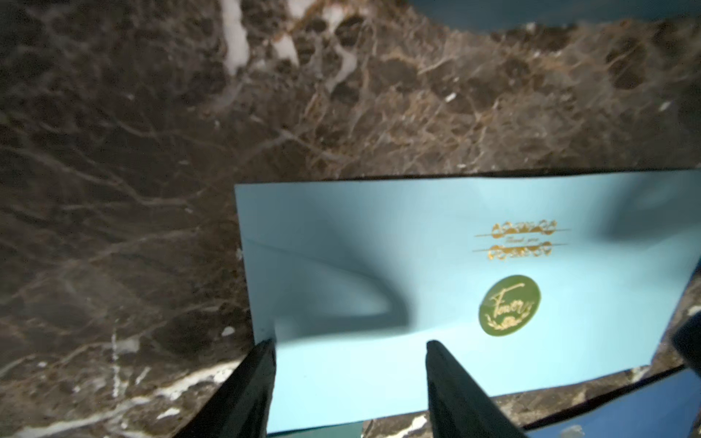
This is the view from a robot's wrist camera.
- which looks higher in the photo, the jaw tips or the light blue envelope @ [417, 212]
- The light blue envelope @ [417, 212]
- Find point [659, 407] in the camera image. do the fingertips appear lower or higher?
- Higher
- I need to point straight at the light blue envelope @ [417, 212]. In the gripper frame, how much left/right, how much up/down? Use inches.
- Right 1.0 inches and up 1.9 inches
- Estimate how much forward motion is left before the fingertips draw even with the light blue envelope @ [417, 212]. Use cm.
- 1.8 centimeters
